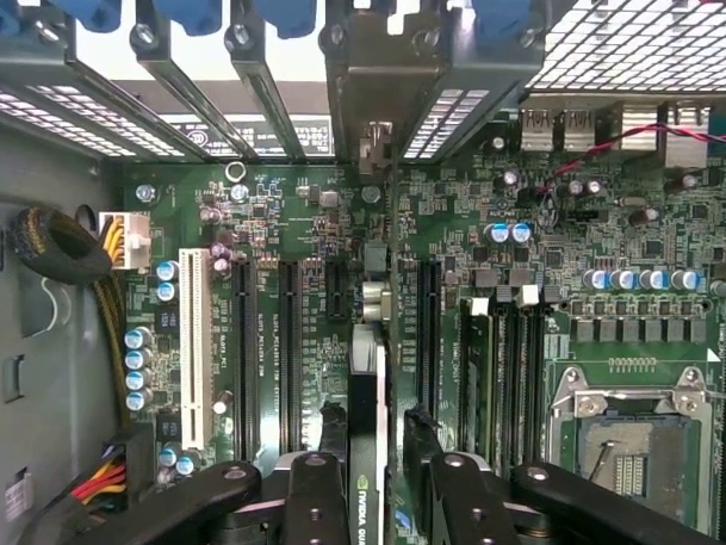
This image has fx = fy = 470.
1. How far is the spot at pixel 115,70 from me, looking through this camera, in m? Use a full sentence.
The spot at pixel 115,70 sits 0.109 m from the camera.
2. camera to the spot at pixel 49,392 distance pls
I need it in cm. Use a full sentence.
From the lens, the spot at pixel 49,392 is about 16.6 cm away.
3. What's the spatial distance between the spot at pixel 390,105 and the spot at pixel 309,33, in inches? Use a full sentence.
The vector from the spot at pixel 390,105 to the spot at pixel 309,33 has a length of 1.4 in.
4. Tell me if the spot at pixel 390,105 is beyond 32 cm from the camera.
no
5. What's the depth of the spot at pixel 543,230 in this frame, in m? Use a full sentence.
Relative to the camera, the spot at pixel 543,230 sits at a depth of 0.213 m.
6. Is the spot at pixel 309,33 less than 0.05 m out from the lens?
no
